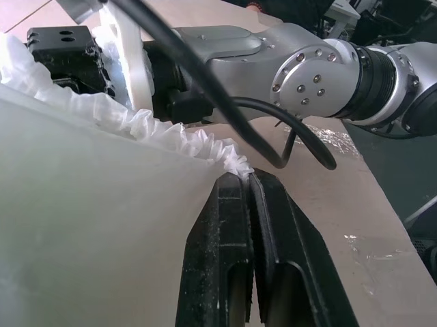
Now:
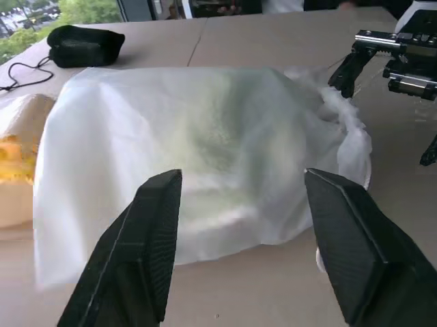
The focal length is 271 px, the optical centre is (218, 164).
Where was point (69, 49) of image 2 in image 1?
out of view
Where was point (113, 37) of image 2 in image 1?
out of view
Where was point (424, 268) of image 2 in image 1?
on the gripper
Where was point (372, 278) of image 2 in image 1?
on the gripper
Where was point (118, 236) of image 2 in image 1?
on the gripper
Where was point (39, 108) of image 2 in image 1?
out of view
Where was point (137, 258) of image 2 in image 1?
on the gripper
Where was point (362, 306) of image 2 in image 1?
on the gripper
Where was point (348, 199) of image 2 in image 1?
on the gripper
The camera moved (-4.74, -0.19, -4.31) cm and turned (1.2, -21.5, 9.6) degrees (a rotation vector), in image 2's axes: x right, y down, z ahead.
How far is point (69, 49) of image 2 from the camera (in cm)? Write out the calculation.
Match in image 1: out of view, so can't triangulate
Depth ≈ 50.3 cm
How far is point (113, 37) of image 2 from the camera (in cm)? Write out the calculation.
Match in image 1: out of view, so can't triangulate
Depth ≈ 52.0 cm
